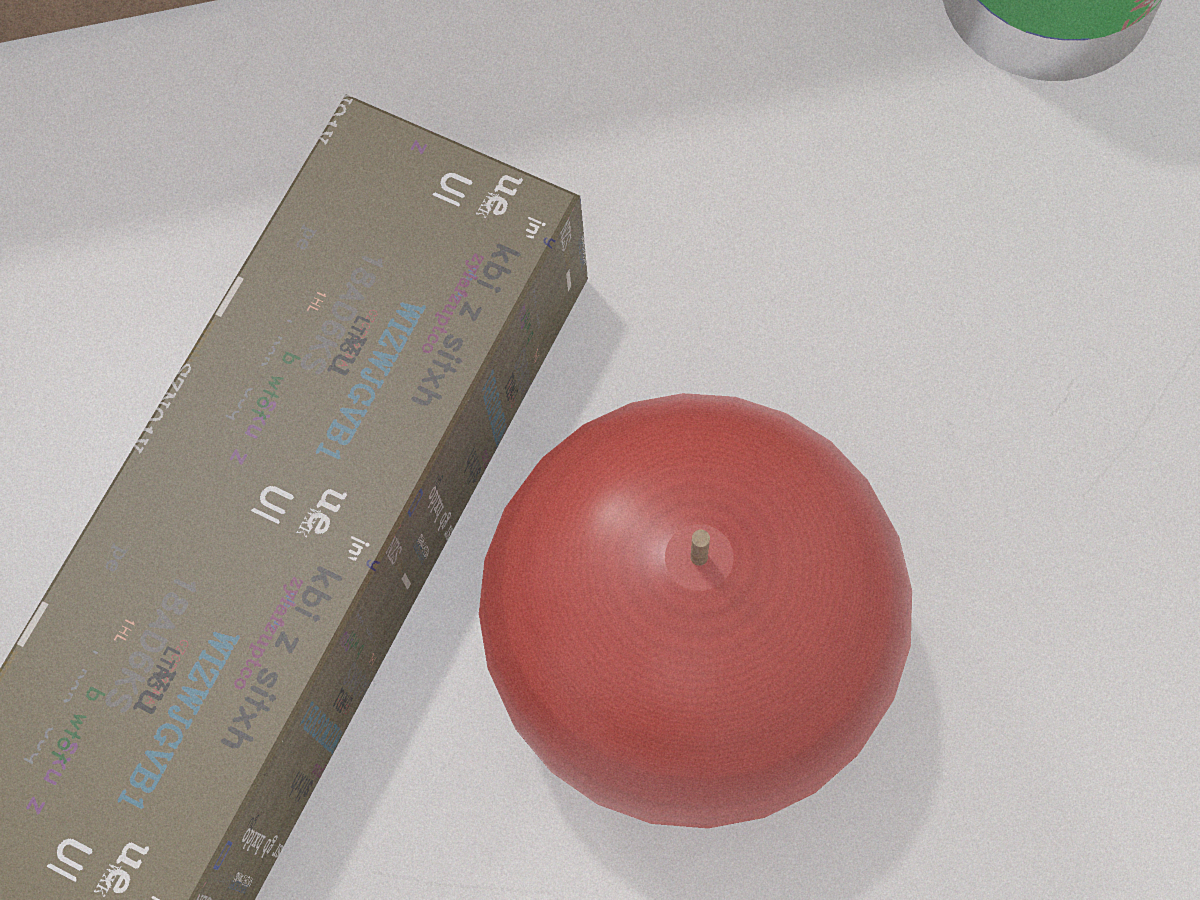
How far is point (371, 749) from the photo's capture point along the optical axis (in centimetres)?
30.9

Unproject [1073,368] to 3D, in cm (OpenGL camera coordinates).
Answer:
(8.8, 1.5, -32.8)

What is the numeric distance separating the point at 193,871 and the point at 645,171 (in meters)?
0.16

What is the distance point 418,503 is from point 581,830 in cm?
6.4

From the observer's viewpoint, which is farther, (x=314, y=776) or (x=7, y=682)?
(x=314, y=776)

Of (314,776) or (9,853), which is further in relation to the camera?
(314,776)

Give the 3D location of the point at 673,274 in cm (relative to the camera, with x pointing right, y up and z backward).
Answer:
(1.4, 3.3, -33.6)

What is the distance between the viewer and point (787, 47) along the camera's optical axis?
0.35m

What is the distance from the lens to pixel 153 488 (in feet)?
0.94

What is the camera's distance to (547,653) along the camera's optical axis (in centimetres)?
25.9

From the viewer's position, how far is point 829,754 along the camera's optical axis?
0.862 ft

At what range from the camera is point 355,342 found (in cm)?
29.4

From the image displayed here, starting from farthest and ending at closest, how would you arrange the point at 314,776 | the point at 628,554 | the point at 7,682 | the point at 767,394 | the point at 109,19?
the point at 109,19, the point at 767,394, the point at 314,776, the point at 7,682, the point at 628,554

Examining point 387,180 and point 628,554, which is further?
point 387,180

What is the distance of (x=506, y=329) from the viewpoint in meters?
0.29

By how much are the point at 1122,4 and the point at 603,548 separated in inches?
5.92

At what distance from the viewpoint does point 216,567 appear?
11.12 inches

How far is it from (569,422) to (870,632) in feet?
0.29

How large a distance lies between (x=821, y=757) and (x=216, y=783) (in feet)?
0.30

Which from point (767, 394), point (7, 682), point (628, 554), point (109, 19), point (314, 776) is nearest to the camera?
point (628, 554)

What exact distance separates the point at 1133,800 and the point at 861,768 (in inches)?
1.83

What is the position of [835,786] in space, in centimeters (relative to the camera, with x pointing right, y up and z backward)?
(4.1, -5.8, -30.5)

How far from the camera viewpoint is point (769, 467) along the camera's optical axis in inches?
10.29
